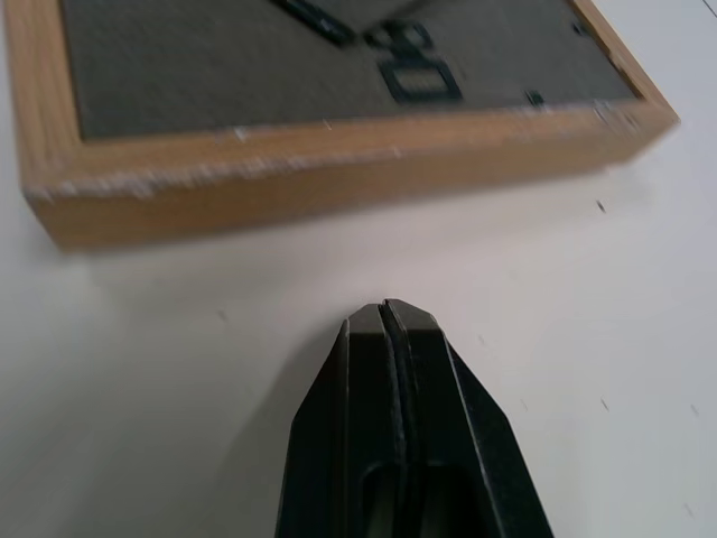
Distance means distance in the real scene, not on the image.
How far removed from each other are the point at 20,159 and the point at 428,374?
78 mm

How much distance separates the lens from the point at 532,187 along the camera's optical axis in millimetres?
149

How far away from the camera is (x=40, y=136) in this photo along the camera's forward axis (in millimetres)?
79

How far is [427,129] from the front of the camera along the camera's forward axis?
107 millimetres

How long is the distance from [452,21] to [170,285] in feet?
0.37

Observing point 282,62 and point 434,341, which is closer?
point 434,341

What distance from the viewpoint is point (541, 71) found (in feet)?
0.46

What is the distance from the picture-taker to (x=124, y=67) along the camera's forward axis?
0.09 metres

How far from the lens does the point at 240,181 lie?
0.09 m

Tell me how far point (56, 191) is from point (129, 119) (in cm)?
2.0

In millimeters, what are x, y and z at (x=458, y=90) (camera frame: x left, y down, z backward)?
(-29, -49, -121)

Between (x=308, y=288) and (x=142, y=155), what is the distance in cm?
4.5

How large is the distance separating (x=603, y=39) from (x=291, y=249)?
0.451ft

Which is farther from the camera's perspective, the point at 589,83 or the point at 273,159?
the point at 589,83

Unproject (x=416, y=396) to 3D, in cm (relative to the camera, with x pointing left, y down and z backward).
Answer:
(-0.9, 1.9, -6.5)

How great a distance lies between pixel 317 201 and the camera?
0.11 m

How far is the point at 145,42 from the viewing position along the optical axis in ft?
0.31

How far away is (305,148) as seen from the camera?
9.2 cm

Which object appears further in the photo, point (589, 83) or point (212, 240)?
point (589, 83)

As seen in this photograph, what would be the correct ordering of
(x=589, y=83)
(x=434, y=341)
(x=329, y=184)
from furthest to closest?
(x=589, y=83), (x=329, y=184), (x=434, y=341)

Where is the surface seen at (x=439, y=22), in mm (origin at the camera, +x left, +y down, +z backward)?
(-26, -75, -134)

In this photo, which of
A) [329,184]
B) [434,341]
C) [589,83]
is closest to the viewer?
[434,341]
